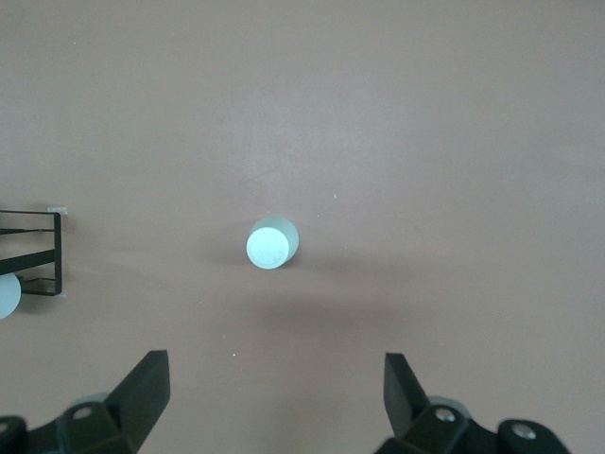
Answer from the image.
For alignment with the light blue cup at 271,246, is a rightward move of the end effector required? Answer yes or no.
no
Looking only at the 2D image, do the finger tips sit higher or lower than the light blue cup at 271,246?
lower
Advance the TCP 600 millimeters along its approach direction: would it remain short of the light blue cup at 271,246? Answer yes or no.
no
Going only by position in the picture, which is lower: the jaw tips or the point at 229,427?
the point at 229,427
